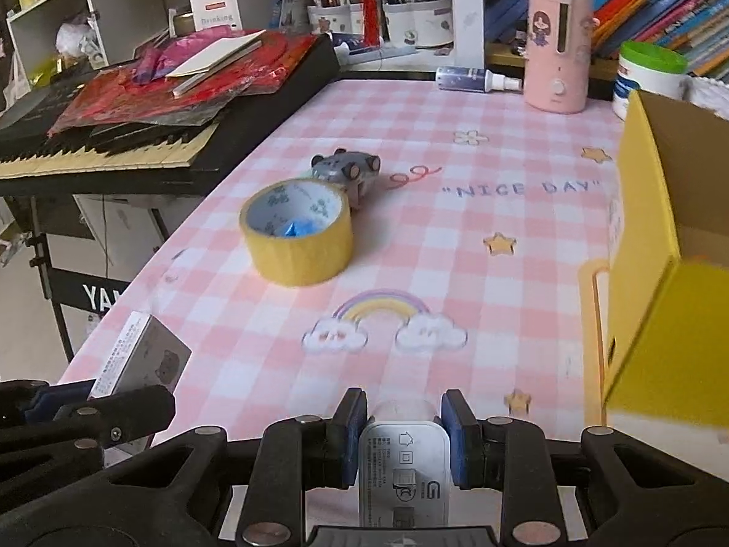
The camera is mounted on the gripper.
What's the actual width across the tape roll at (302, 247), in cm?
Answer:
7.8
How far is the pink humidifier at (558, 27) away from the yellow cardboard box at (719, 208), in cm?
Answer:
28.1
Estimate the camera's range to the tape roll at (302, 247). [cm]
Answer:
31.4
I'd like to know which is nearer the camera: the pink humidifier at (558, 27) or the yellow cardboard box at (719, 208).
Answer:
yellow cardboard box
